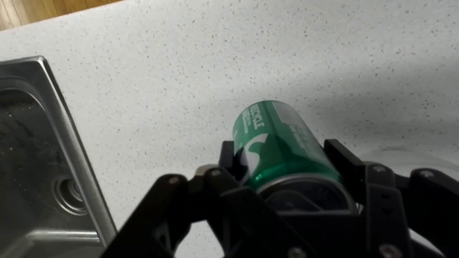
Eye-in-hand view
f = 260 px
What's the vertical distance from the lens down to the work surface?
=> Around 0.324 meters.
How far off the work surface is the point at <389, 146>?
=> Around 0.000 meters.
